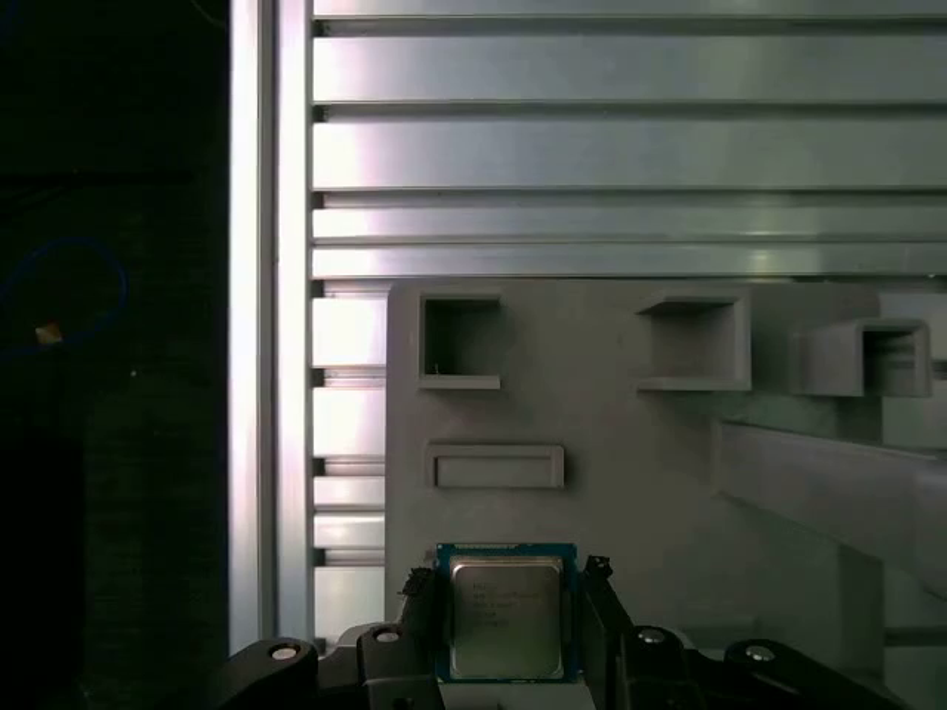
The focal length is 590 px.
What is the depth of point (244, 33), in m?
0.265
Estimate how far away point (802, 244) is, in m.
0.265
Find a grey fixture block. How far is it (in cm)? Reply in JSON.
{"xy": [826, 369], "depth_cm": 23.4}
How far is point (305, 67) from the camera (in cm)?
26.5
